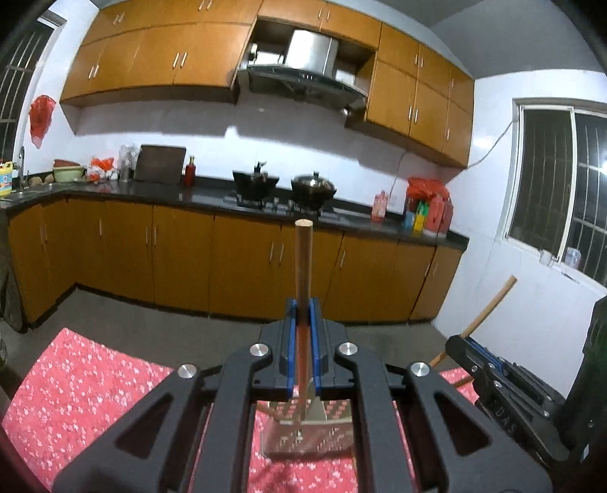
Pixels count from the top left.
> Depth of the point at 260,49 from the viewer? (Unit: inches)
Close to 53 in.
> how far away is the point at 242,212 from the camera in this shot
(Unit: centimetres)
122 cm, roughly.
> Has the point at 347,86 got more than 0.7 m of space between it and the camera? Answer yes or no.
Yes
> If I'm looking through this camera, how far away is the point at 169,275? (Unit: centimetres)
Close to 126 cm.
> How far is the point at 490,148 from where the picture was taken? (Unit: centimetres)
It's 136 cm away.
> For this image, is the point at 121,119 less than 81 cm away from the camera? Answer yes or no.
No
